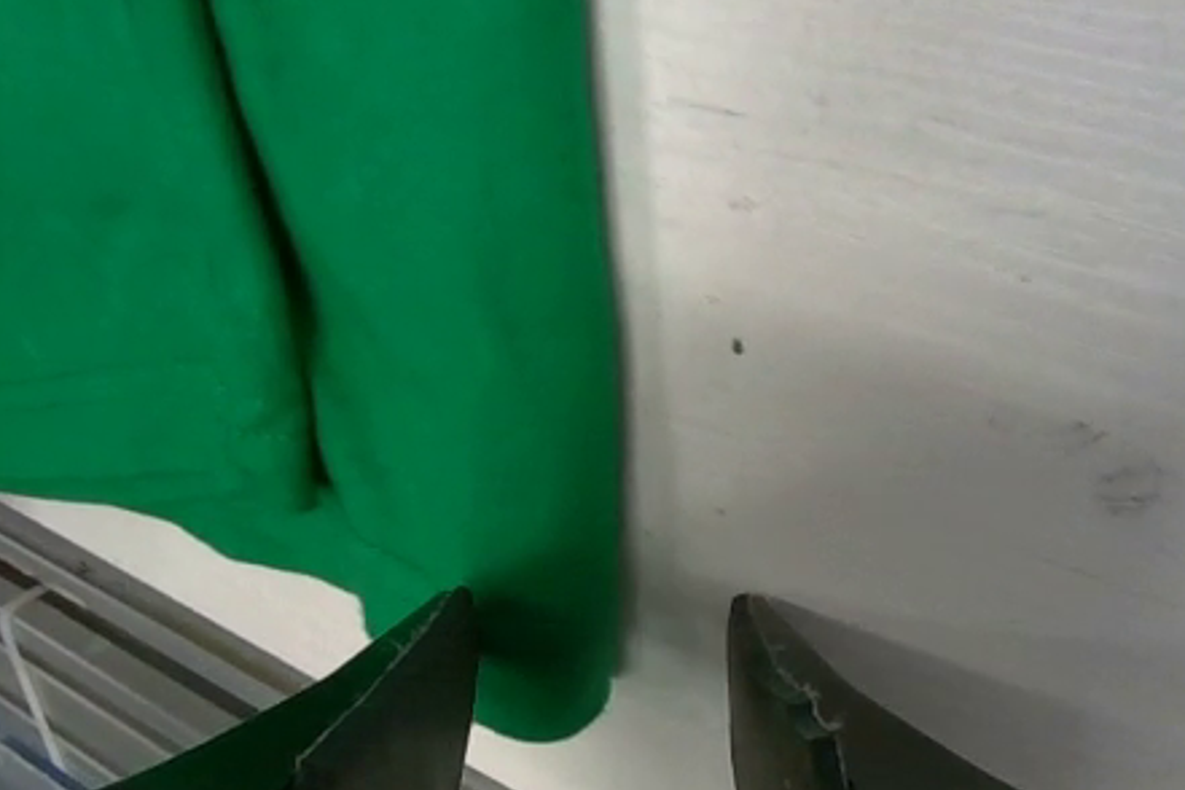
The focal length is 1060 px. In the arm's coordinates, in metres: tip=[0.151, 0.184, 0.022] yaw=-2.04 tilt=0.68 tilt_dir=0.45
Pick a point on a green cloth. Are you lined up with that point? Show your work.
Green cloth: at (194, 146)
Spot straight below the gripper: (635, 594)
Offset right in the picture ≈ -0.071 m
Offset up in the picture ≈ 0.058 m
Picture right, in the arm's axes = (cos(yaw), sin(yaw)) = (cos(-2.04), sin(-2.04)) = (-0.452, -0.892)
Picture up, in the arm's axes = (-sin(yaw), cos(yaw)) = (0.892, -0.452)
Move = offset right × picture right + offset up × picture up = -0.071 × (-0.452, -0.892) + 0.058 × (0.892, -0.452) = (0.084, 0.037) m
Goal = tip + move = (0.151, 0.184) + (0.084, 0.037) = (0.235, 0.221) m
Distance to move = √(0.084² + 0.037²) = 0.092 m
Lined up (within 0.02 m)? 0.092 ≥ 0.02, so no
